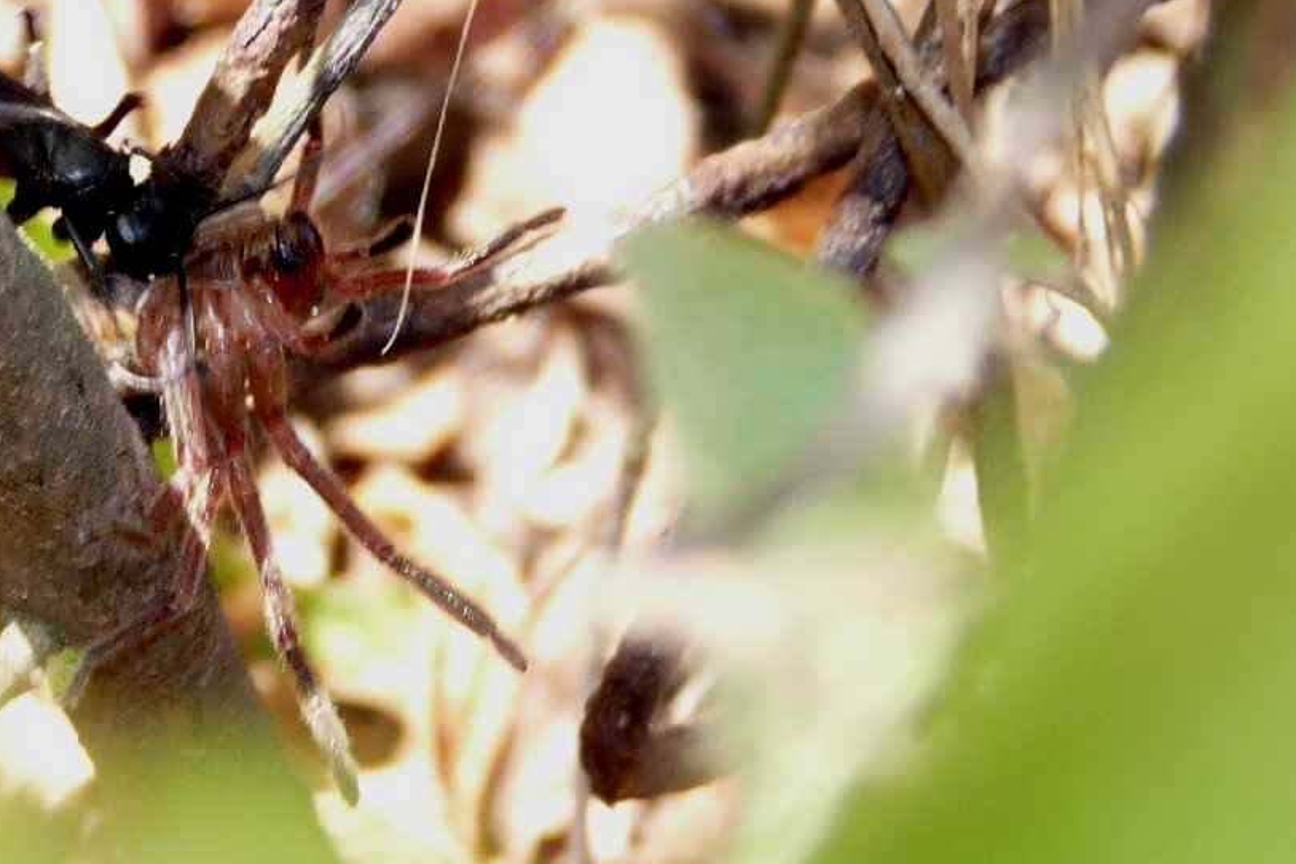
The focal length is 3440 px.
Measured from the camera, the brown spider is 11 inches away.
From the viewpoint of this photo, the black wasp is 11 inches away.
